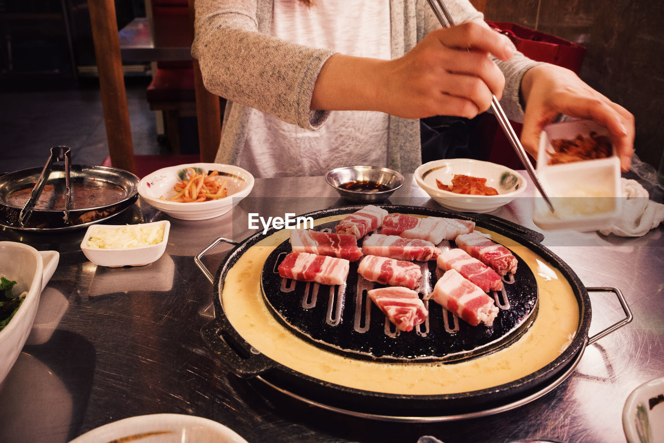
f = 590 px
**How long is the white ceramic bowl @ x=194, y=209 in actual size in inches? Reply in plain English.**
I'd say 6.1 inches.

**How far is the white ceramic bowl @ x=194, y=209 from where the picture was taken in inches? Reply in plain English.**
Around 30.1 inches.

